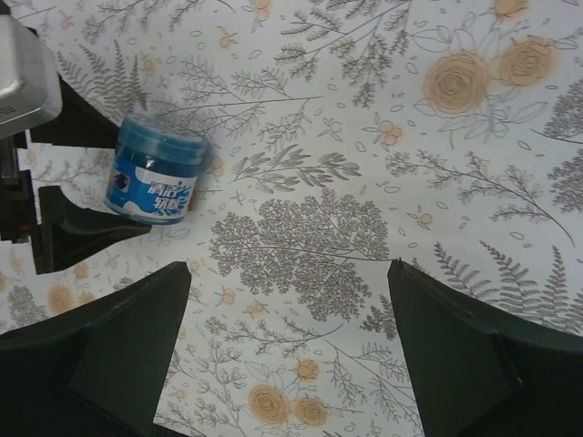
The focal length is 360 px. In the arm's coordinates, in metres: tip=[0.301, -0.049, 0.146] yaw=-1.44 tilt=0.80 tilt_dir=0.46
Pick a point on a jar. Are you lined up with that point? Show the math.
Jar: at (160, 158)
Where the gripper would land if lowered vertically: (347, 226)
Gap right in the picture ~ -0.125 m
Gap up in the picture ~ 0.051 m
Picture right, in the arm's axes = (cos(yaw), sin(yaw)) = (cos(-1.44), sin(-1.44)) = (0.130, -0.991)
Picture up, in the arm's axes = (-sin(yaw), cos(yaw)) = (0.991, 0.130)
Move = gap right * picture right + gap up * picture up = -0.125 * (0.130, -0.991) + 0.051 * (0.991, 0.130) = (0.034, 0.131) m
Goal = tip + move = (0.301, -0.049) + (0.034, 0.131) = (0.335, 0.082) m
Distance to move = sqrt(0.034**2 + 0.131**2) = 0.135 m
Lined up (within 0.02 m)? 0.135 >= 0.02, so no
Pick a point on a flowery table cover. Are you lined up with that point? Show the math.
Flowery table cover: at (381, 131)
Where the gripper would land if lowered vertically: (347, 226)
Gap right in the picture ~ 0.024 m
Gap up in the picture ~ 0.070 m
Picture right, in the arm's axes = (cos(yaw), sin(yaw)) = (cos(-1.44), sin(-1.44)) = (0.130, -0.991)
Picture up, in the arm's axes = (-sin(yaw), cos(yaw)) = (0.991, 0.130)
Move = gap right * picture right + gap up * picture up = 0.024 * (0.130, -0.991) + 0.070 * (0.991, 0.130) = (0.072, -0.015) m
Goal = tip + move = (0.301, -0.049) + (0.072, -0.015) = (0.373, -0.064) m
Distance to move = sqrt(0.072**2 + (-0.015)**2) = 0.074 m
Lined up (within 0.02 m)? 0.074 >= 0.02, so no
